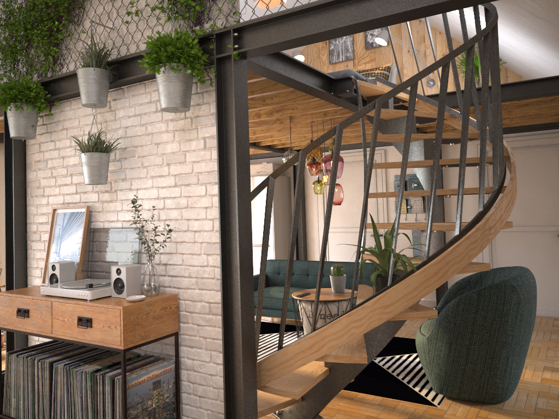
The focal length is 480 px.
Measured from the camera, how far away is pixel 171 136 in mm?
3092

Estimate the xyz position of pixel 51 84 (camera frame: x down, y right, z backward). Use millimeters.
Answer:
(-788, -1714, -3638)

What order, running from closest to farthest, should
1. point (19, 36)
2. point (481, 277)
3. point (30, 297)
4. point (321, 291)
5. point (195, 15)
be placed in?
point (195, 15) → point (30, 297) → point (19, 36) → point (481, 277) → point (321, 291)

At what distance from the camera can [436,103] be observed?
4362 mm

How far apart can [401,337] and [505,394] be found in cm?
193

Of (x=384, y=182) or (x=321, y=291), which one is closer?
(x=321, y=291)

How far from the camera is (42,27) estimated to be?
3727 mm

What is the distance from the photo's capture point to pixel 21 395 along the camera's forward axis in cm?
315

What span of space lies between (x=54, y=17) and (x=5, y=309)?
217 centimetres

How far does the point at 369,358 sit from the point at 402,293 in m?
0.70

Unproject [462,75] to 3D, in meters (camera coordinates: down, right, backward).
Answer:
(-1.57, 2.52, -6.65)

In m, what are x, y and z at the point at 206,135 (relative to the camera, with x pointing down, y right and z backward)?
(-0.32, -0.44, -2.94)

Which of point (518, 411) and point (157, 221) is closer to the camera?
point (157, 221)

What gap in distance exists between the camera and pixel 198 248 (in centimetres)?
296

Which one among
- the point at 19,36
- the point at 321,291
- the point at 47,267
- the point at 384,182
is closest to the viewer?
the point at 47,267

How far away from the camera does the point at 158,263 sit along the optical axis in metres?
3.13

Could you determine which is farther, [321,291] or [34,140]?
[321,291]

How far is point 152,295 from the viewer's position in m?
2.93

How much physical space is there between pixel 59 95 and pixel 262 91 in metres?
1.51

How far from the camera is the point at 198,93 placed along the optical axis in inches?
117

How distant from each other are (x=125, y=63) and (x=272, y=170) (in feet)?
15.1

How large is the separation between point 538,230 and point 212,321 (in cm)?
494

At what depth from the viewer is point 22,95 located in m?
3.55
